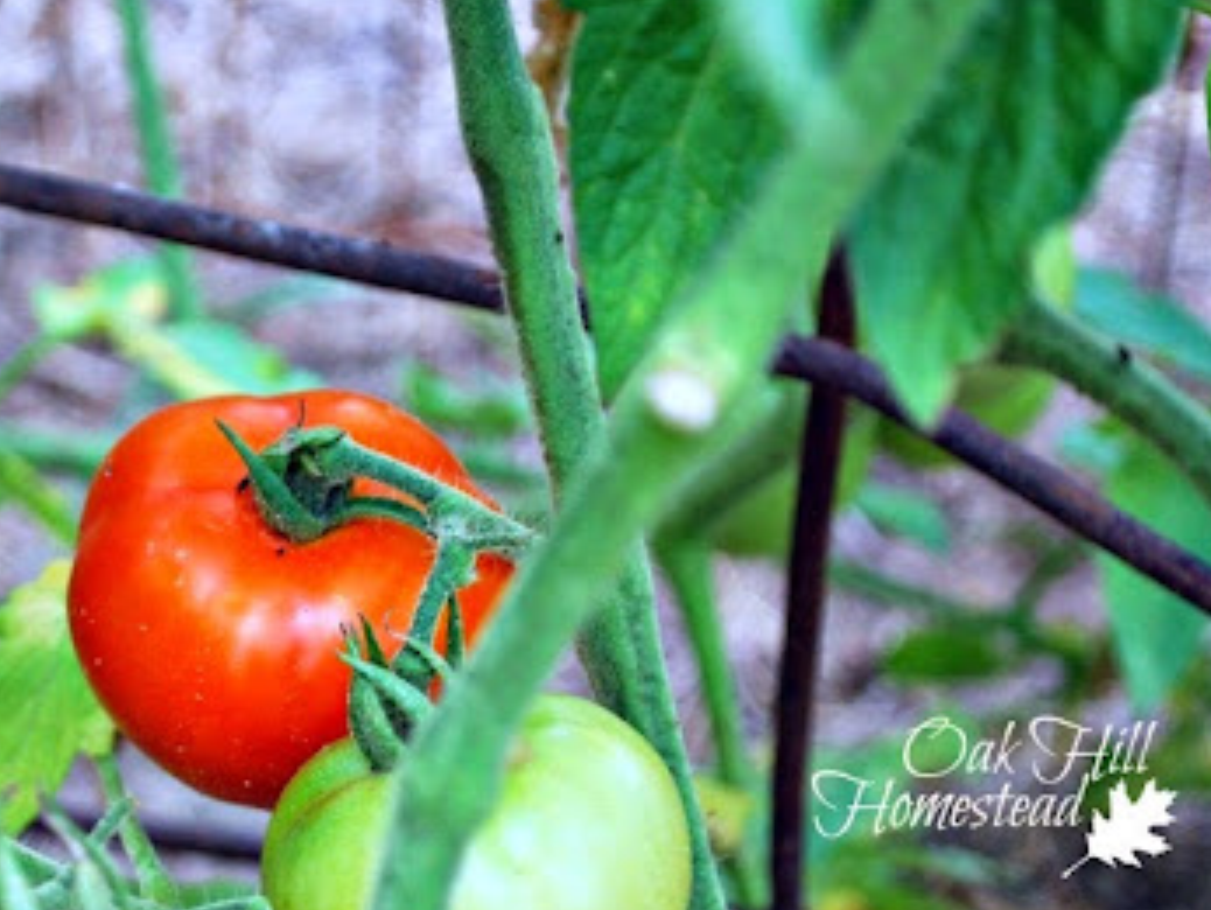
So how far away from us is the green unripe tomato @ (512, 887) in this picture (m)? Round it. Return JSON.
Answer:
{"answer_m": 0.51}
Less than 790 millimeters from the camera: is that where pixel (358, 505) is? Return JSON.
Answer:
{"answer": true}
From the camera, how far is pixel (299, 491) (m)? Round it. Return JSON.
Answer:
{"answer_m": 0.58}
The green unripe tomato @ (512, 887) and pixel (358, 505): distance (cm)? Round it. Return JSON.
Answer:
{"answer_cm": 9}
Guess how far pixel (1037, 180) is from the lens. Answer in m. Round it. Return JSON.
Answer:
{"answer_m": 0.42}
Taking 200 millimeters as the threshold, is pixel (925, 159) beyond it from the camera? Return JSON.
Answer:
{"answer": true}
